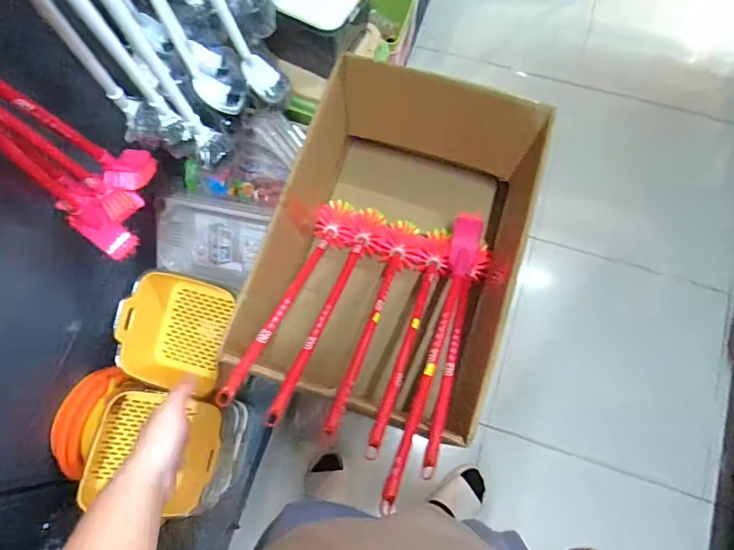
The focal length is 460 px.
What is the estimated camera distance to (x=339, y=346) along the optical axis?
1.064 meters

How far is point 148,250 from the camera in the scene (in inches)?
44.05

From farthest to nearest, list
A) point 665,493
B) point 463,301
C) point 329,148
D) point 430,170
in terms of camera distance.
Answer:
point 665,493
point 430,170
point 329,148
point 463,301

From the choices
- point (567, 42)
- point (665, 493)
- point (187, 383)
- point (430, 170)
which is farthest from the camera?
point (567, 42)

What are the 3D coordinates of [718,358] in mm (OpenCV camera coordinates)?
(1166, 278, 1531)

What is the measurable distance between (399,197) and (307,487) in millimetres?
882

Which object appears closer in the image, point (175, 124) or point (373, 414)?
point (373, 414)

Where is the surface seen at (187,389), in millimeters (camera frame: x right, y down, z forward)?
(-199, 128, 513)

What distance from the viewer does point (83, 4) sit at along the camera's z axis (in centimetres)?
60.3

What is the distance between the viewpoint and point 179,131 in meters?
0.830

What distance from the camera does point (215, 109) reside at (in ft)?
2.741

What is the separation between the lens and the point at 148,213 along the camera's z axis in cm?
110.9

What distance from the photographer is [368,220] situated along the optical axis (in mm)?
964

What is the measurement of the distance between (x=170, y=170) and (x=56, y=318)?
423 millimetres

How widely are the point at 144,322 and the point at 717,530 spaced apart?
1583 mm

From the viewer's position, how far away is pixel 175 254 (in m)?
1.161

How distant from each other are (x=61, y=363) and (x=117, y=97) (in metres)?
0.597

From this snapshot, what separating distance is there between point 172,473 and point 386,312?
23.37 inches

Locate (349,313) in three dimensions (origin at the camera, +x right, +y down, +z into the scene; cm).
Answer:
(-3.9, 8.8, 105.0)

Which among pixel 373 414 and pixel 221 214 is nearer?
pixel 373 414

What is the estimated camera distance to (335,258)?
105.4 centimetres

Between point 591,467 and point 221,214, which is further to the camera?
point 591,467

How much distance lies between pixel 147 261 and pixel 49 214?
0.233 metres
